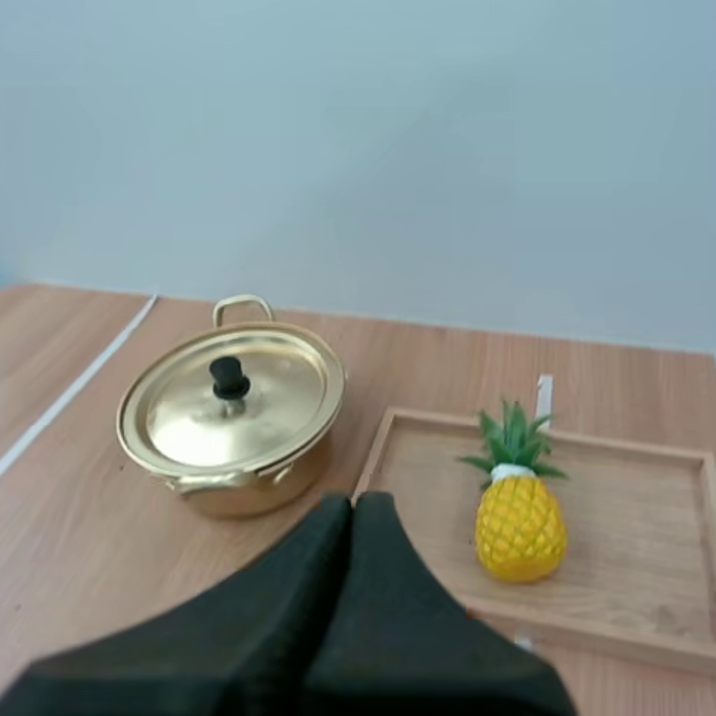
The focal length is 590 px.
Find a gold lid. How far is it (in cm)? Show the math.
Location: (233, 401)
Opposite edges: (158, 472), (310, 332)
Size in pixels = sqrt((310 - 158)^2 + (472 - 332)^2) = 207 px
Actual size ≈ 14.1 cm
Depth = focal length * actual size / size in pixels = 590 * 14.1 / 207 = 40.2 cm
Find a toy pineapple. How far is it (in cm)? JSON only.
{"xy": [519, 530], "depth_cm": 34.1}
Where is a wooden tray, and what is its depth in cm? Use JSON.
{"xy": [645, 586], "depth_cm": 35.1}
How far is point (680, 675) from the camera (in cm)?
32.3
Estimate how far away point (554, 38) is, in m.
0.417
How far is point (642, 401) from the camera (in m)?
0.457
